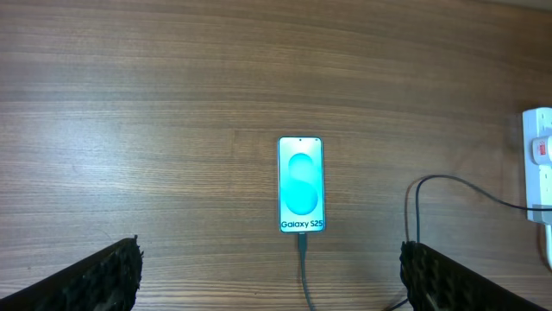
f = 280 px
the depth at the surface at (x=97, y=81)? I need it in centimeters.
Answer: 40.9 cm
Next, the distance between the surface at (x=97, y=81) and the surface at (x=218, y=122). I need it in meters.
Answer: 0.185 m
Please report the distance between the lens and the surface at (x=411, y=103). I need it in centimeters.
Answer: 48.7 cm
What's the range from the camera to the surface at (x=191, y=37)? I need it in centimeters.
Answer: 43.8 cm
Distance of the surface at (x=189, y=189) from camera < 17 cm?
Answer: no
